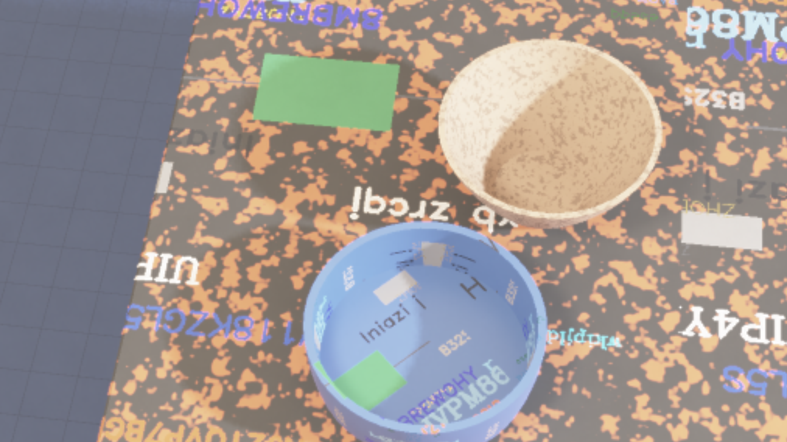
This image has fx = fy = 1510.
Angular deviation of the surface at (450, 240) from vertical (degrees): 3
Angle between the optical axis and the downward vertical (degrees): 33
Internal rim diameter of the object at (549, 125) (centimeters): 12.6
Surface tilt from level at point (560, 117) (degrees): 59
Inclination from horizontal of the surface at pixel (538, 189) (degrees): 0
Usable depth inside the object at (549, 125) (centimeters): 6.4
